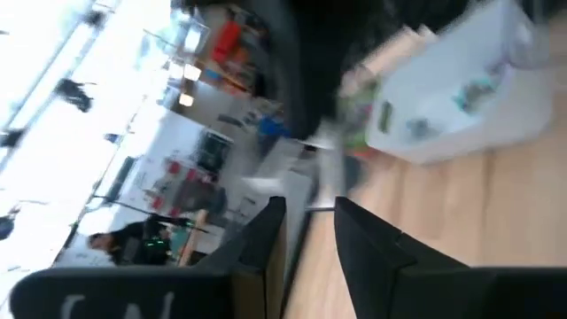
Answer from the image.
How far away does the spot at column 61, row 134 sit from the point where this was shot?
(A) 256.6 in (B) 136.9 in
(B)
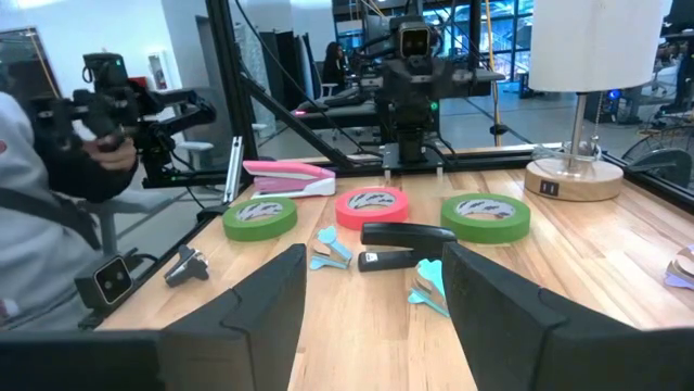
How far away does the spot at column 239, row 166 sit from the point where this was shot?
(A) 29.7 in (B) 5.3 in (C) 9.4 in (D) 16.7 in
(A)
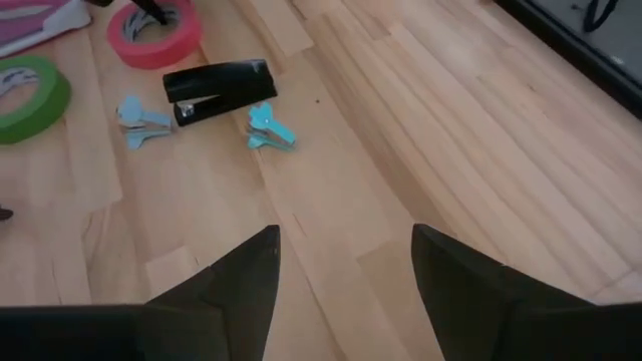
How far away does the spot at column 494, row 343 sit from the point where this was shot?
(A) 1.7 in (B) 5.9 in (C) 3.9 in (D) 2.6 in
(D)
